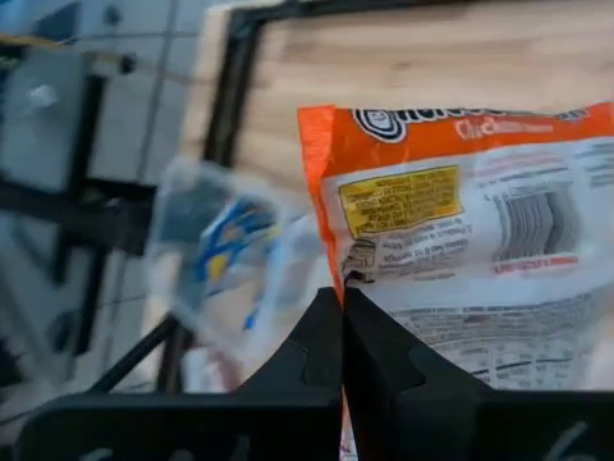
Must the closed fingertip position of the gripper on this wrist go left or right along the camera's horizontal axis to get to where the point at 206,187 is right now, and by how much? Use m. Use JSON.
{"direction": "left", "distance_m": 0.145}

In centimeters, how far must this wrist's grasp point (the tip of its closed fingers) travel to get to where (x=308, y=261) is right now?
32.2

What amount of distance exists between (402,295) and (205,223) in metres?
0.496

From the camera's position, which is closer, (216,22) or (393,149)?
(393,149)

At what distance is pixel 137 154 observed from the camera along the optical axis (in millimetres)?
2676

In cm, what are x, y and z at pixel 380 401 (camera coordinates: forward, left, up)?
(6.9, -1.2, -2.9)

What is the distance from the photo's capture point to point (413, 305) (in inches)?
4.76

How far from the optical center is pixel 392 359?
0.068 meters

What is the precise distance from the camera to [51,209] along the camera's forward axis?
1.879ft

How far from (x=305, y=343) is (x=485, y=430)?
38 millimetres

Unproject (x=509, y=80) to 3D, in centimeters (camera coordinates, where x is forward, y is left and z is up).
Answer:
(42.3, -20.8, 15.4)

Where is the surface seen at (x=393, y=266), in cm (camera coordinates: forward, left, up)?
(11.7, -2.4, -1.0)

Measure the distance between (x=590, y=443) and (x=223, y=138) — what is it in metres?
0.730

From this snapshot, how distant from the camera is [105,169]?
2.996 meters

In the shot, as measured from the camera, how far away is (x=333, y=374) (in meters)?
0.062

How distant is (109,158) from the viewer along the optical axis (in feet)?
9.706

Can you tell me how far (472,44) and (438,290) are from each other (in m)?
0.420

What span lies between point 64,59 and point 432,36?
82.2cm

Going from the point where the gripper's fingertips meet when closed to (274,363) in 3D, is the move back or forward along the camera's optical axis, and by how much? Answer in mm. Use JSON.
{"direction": "back", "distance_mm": 43}

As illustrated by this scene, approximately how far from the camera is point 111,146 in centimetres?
293.9

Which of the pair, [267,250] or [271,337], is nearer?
[271,337]

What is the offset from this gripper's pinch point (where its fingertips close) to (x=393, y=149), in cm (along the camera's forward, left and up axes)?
(0.4, -1.4, 4.1)

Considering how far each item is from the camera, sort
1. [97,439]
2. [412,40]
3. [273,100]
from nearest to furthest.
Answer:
[97,439]
[412,40]
[273,100]

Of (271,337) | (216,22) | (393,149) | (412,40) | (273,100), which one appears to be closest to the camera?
(393,149)

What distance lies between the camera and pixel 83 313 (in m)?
0.974

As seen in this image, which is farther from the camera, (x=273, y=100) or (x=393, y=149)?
(x=273, y=100)

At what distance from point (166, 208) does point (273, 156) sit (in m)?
0.181
